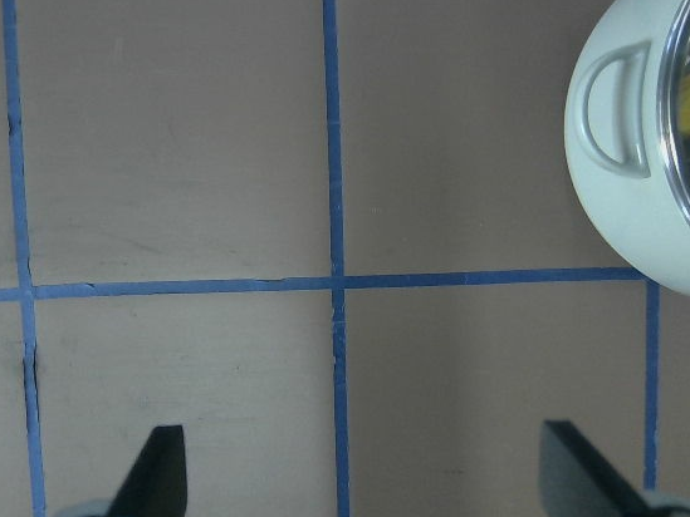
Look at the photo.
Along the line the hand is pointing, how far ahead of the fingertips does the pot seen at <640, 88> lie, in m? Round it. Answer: 0.17m
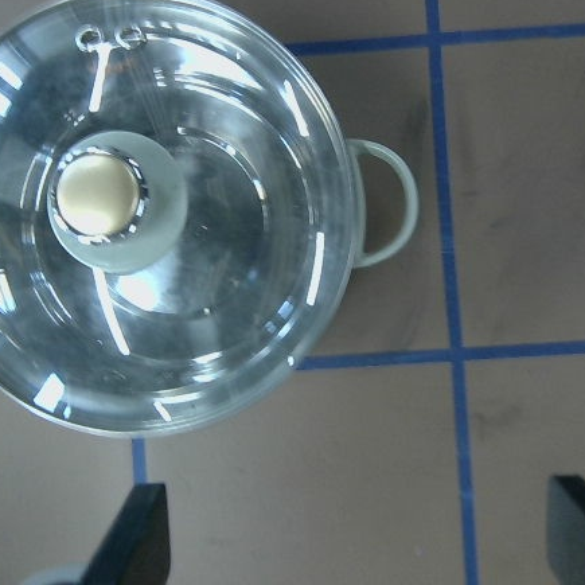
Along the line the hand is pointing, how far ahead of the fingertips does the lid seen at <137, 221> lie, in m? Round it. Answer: 0.12m
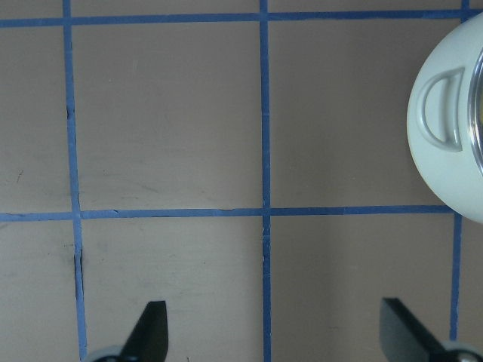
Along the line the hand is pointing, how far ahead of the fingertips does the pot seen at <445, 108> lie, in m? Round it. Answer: 0.17m
